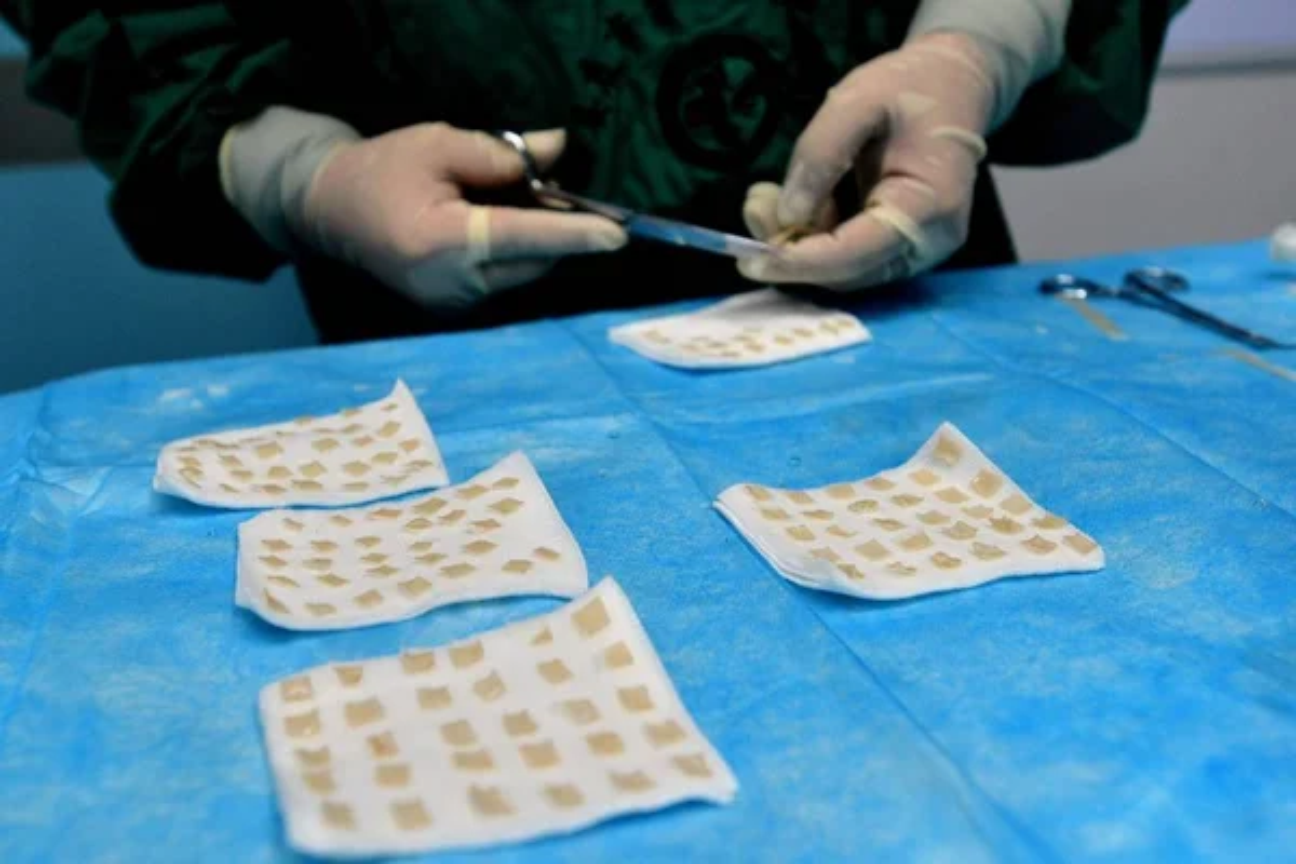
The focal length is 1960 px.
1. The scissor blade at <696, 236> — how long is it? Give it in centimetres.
7.3
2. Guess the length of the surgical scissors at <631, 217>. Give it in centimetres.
14.3
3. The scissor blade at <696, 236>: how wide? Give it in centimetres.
1.0
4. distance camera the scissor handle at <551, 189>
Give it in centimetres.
97.1
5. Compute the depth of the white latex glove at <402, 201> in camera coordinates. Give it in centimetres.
93.1
